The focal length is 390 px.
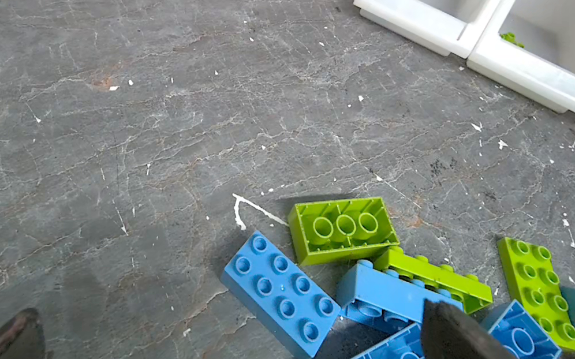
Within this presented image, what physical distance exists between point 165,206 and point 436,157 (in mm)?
227

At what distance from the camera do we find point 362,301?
0.775 feet

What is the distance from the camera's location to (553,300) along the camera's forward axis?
29.8 centimetres

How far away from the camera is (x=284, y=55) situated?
35.7 centimetres

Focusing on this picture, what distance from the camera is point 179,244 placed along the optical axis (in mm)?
249

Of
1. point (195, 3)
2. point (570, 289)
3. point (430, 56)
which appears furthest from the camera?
point (430, 56)

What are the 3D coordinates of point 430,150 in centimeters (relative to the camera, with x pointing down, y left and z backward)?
(-2.7, -11.9, -34.9)

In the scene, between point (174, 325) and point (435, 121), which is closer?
point (174, 325)

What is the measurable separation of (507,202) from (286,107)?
192mm

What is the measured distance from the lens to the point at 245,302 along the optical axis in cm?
23.9

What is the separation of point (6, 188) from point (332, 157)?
231 mm

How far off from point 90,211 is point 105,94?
0.093 meters

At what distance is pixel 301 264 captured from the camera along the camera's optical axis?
25.9cm

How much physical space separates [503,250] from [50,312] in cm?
30.4

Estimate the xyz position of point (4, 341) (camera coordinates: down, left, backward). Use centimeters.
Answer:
(3.4, 6.4, -8.6)

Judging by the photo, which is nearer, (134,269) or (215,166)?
(134,269)

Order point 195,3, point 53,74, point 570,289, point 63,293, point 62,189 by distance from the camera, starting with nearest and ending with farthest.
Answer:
point 63,293 < point 62,189 < point 53,74 < point 570,289 < point 195,3

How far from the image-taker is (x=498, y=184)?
0.352 m

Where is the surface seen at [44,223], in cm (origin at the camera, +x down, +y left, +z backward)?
(2.5, 15.1, -22.9)

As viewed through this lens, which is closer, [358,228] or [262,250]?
[262,250]

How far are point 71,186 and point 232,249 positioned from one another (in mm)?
113

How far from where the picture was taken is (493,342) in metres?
0.083

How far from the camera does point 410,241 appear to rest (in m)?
0.301
